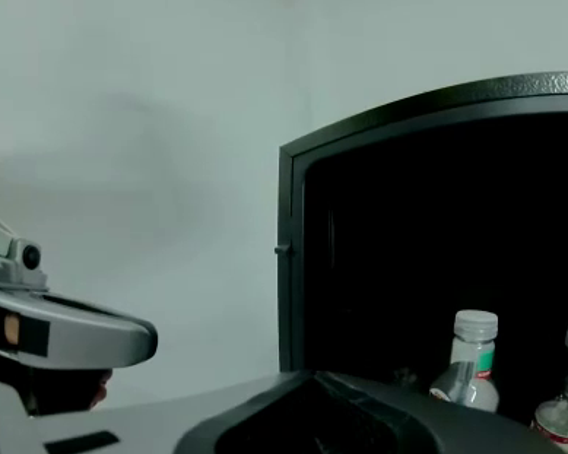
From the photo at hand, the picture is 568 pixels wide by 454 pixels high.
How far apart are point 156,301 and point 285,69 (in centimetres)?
87.6

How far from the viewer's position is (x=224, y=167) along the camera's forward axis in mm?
581

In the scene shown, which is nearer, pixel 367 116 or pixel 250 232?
pixel 367 116

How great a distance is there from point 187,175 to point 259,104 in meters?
0.34

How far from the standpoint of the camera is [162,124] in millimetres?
482

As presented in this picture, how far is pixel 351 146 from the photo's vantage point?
175 mm

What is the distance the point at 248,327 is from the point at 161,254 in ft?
0.96

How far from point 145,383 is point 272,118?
0.80 metres

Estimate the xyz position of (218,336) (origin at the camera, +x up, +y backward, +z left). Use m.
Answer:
(-0.266, -0.503, 0.171)

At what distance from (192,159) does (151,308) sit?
348 millimetres

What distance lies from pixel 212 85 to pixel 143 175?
0.32 m

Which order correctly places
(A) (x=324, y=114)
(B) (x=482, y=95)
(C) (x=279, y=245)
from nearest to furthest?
(B) (x=482, y=95), (C) (x=279, y=245), (A) (x=324, y=114)

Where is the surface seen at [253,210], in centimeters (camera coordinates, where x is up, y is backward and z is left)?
(4.6, -62.8, 8.6)

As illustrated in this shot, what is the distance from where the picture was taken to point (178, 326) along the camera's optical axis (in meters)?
0.45

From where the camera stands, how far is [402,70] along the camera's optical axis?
48.2 centimetres

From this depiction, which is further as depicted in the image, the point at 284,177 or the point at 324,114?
the point at 324,114

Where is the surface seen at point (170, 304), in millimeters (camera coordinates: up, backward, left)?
(-161, -447, 255)

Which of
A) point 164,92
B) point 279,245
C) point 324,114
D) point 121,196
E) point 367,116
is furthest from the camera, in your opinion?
point 324,114

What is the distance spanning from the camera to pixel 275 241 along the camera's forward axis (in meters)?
0.67

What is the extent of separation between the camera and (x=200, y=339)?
474 millimetres

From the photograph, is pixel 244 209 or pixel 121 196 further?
pixel 244 209

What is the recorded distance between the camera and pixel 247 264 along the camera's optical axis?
23.32 inches

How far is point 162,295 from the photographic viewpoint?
441 millimetres
